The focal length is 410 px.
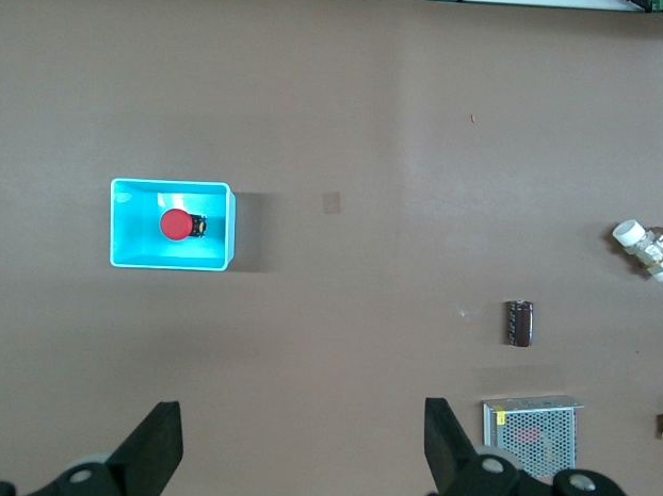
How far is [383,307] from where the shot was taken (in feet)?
1.932

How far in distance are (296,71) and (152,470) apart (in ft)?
1.779

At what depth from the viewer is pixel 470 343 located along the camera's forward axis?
0.595 metres

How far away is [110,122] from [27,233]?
19.3 cm

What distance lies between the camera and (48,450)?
1.915ft

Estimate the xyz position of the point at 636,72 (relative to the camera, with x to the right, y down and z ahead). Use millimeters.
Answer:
(431, -247, 582)

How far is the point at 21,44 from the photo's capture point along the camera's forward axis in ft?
1.825

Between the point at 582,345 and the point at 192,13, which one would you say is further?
the point at 582,345

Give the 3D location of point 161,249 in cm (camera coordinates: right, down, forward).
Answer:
(-23.8, 0.2, 57.6)

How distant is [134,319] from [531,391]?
0.583m

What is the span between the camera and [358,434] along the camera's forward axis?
597mm

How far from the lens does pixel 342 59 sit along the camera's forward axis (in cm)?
56.9

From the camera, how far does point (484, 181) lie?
58.3cm

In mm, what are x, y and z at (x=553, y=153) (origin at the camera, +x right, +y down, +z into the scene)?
(315, -134, 584)

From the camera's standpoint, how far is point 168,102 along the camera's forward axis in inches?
22.28

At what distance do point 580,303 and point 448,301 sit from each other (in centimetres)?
19.6

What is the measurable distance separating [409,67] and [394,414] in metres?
0.494

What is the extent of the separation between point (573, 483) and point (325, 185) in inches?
19.98

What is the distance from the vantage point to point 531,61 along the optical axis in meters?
0.577
